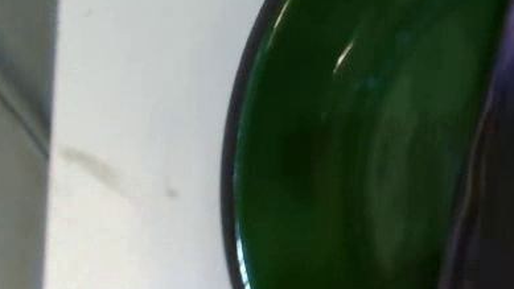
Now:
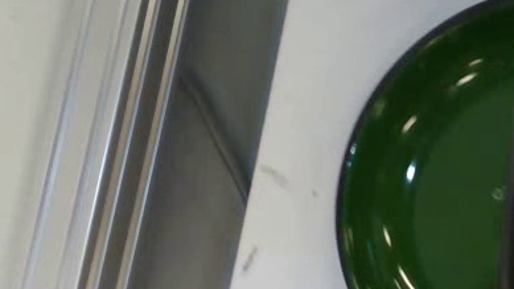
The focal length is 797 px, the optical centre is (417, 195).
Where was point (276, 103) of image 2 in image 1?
[74, 33]
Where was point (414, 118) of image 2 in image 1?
[351, 41]
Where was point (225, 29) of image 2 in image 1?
out of view
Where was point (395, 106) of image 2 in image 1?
[311, 25]
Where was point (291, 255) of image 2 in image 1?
out of view
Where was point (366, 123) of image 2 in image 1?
[260, 63]
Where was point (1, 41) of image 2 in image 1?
out of view
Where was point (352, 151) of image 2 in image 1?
[238, 117]
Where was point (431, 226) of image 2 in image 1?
[397, 235]
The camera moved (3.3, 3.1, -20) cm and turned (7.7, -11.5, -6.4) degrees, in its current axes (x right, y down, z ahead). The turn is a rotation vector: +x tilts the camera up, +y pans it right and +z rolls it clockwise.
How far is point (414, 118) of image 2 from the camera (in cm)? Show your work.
In image 1: (351, 41)
Lens distortion: small
Corrected for the turn = (351, 41) rotated by (-7.7, 11.5, 6.4) degrees = (523, 152)
Shift in x = 523 - 414 = 109 px
Pixels from centre = 523 - 417 = 106 px
Depth = (focal length · move right - pixels from centre · move ahead) / shift = (797 · 3.3 - 106 · (-20)) / 109 = (2630.1 - (-2120)) / 109 = 4750.1 / 109 = 43.6 cm
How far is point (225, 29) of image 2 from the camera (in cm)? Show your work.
In image 1: out of view, so can't triangulate
Estimated depth ≈ 67.5 cm
